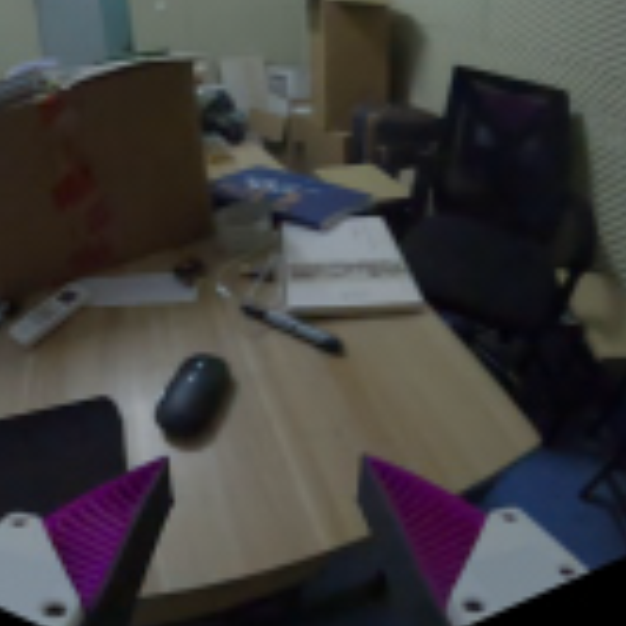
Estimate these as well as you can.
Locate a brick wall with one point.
No brick wall in this image
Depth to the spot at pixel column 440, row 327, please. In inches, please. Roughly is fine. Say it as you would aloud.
Twenty inches
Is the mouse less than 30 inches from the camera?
Yes
